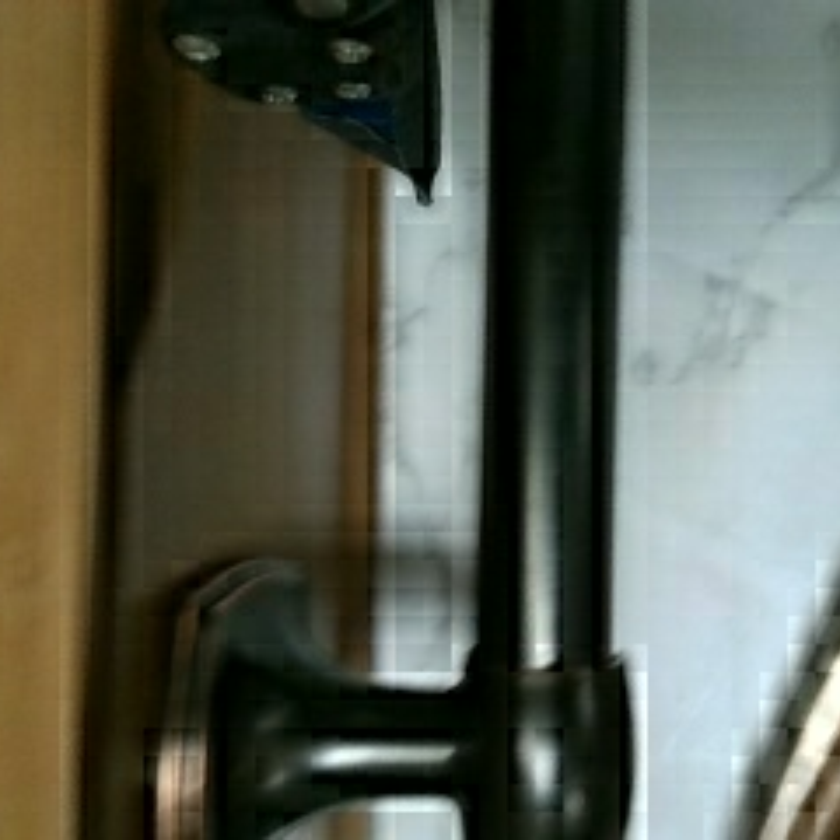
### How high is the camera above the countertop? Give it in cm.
23.6 cm.

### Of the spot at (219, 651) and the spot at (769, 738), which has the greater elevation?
The spot at (219, 651).

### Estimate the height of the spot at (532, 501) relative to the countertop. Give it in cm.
8.1 cm.

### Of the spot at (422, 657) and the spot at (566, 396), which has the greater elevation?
The spot at (566, 396).

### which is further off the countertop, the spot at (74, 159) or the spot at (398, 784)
The spot at (74, 159).

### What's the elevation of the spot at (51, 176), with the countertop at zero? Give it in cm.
12.5 cm.

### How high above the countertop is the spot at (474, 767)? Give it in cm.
8.2 cm.

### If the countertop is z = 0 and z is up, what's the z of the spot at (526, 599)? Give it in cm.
8.2 cm.

